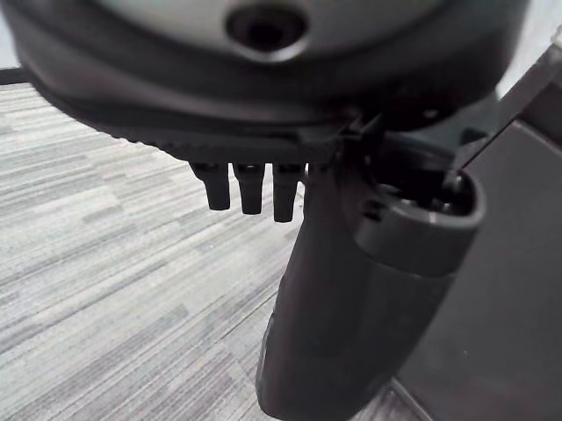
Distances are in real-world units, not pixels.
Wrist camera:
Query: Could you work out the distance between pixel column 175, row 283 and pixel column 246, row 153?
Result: 65.5 centimeters.
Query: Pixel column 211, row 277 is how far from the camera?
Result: 68.7 centimeters.
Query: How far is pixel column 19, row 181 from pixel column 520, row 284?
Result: 102.0 centimeters.
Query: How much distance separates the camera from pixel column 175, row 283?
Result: 64.7 centimeters.
